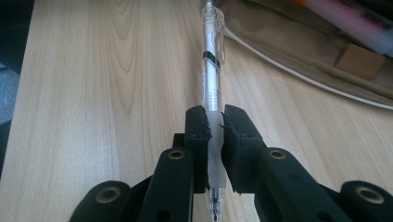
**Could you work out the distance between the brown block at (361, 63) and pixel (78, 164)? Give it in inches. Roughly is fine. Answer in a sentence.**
The distance separating the brown block at (361, 63) and pixel (78, 164) is roughly 9 in.

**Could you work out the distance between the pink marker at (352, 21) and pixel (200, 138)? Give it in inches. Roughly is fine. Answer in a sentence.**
The distance separating the pink marker at (352, 21) and pixel (200, 138) is roughly 6 in.

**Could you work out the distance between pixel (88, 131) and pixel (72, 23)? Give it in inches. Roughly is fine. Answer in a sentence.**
The distance separating pixel (88, 131) and pixel (72, 23) is roughly 5 in.

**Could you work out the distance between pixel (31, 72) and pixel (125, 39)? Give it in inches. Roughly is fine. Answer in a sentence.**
The distance separating pixel (31, 72) and pixel (125, 39) is roughly 4 in.

